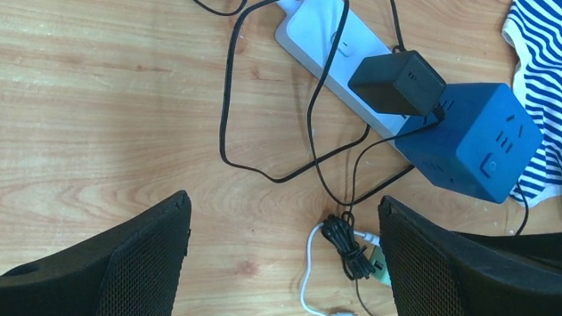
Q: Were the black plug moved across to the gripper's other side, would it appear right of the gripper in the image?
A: No
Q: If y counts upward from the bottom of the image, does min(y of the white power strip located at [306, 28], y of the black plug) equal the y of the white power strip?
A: No
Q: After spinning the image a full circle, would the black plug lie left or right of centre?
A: Right
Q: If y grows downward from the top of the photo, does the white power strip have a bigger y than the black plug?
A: No
